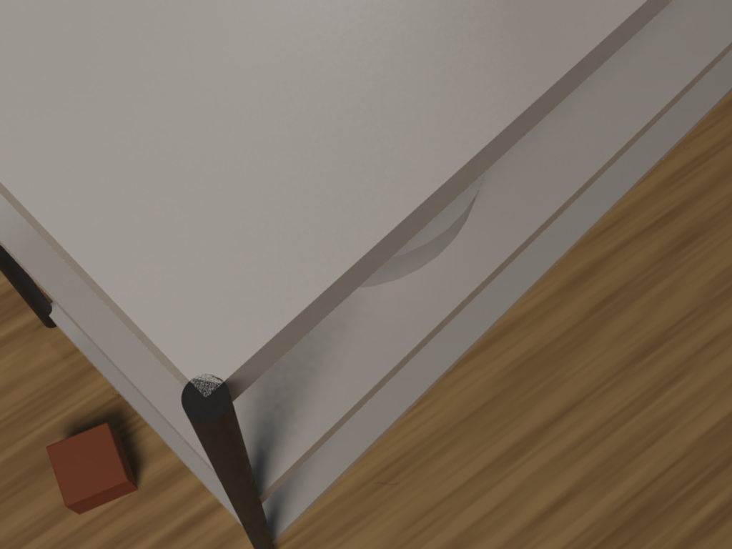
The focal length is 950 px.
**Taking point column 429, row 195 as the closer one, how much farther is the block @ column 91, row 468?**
Roughly 25.2 cm

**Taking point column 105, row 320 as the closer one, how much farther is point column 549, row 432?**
Roughly 16.4 cm

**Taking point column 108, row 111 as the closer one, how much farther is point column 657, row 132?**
Roughly 35.0 cm

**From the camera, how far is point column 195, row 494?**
Roughly 46.8 cm

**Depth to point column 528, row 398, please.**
Roughly 49.6 cm

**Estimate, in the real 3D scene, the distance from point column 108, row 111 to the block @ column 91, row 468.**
Roughly 28.9 cm

